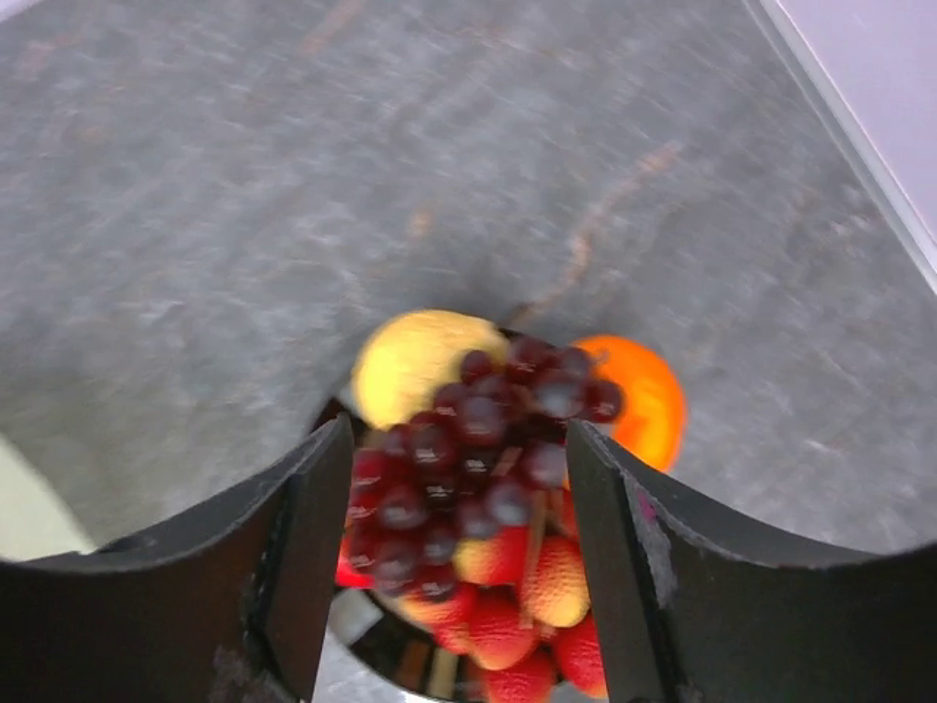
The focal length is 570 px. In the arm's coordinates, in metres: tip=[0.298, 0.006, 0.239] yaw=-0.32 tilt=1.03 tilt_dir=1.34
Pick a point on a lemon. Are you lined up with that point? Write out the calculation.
Lemon: pixel (410, 359)
Where the gripper would land if lowered straight down: (493, 436)
Error right in the image ≈ -0.048 m
Error up in the image ≈ 0.041 m
Image right, in the arm's axes = (cos(yaw), sin(yaw)) = (cos(-0.32), sin(-0.32)) = (0.949, -0.315)
Image up, in the arm's axes = (-sin(yaw), cos(yaw)) = (0.315, 0.949)
Move = error right * image right + error up * image up = -0.048 * (0.949, -0.315) + 0.041 * (0.315, 0.949) = (-0.033, 0.054) m
Goal = tip + move = (0.298, 0.006) + (-0.033, 0.054) = (0.265, 0.060) m
Distance to move = sqrt((-0.033)^2 + 0.054^2) = 0.063 m
Lined up (within 0.02 m)? 0.063 >= 0.02, so no
